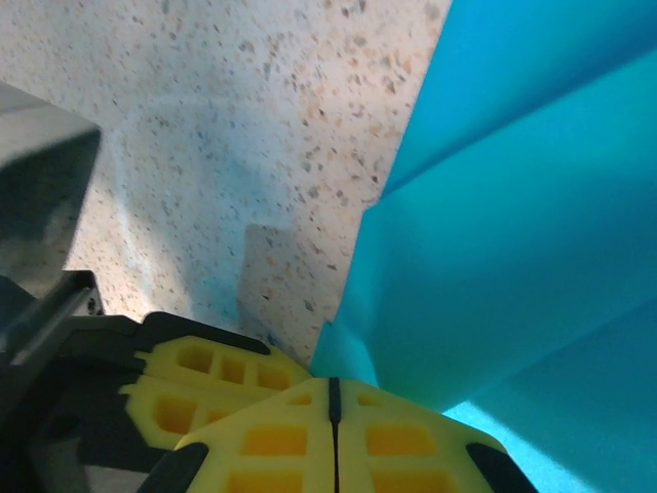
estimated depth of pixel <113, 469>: 79 mm.
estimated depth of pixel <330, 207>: 107 mm.
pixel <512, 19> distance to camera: 69 mm.
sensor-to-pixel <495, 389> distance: 87 mm.
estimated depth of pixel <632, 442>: 72 mm.
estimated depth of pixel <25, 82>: 244 mm.
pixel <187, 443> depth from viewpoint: 63 mm.
